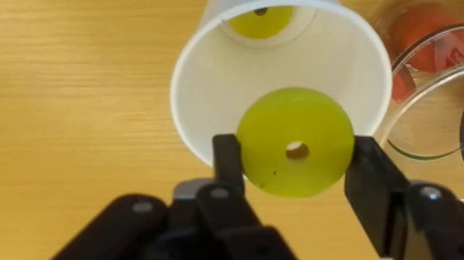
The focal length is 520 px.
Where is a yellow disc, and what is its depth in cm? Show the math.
Pixel: (294, 129)
Opposite edges: (285, 89), (308, 195)
Size in the image = sqrt((308 - 285)^2 + (195 - 89)^2) = 108 px
Real size: about 3.5 cm
Distance from the camera = focal length * real size / size in the image = 520 * 3.5 / 108 = 16.9 cm
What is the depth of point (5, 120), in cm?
35.8
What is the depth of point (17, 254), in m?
0.440
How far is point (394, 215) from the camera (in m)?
0.132
